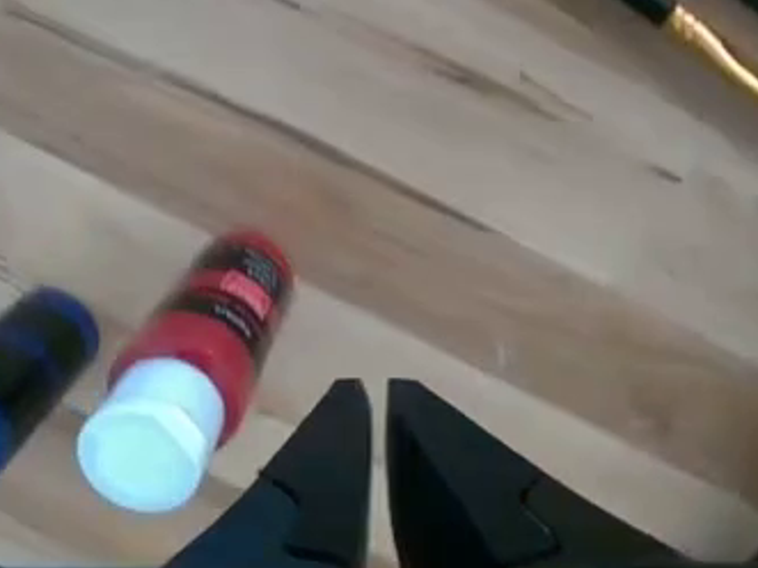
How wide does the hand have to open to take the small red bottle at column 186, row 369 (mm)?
Roughly 31 millimetres.

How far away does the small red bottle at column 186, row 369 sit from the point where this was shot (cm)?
The small red bottle at column 186, row 369 sits about 16.6 centimetres away.

